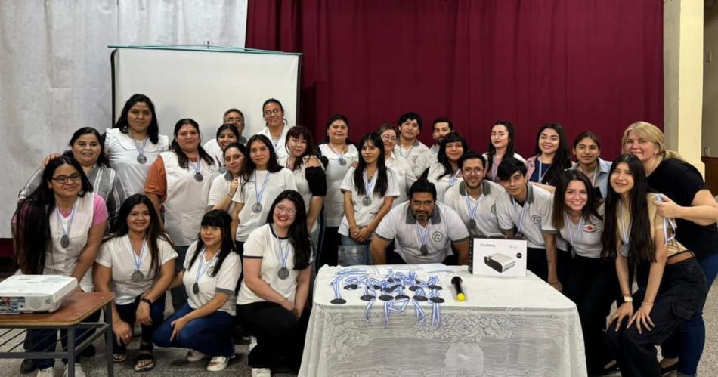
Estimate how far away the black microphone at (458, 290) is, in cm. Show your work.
Opposite edges: (455, 275), (461, 301)
Real size across the view ~ 11.2 cm
Size in pixels = sqrt((461 - 455)**2 + (301 - 275)**2) = 27 px
Focal length ~ 490 px
Depth = focal length * real size / size in pixels = 490 * 11.2 / 27 = 203.3 cm
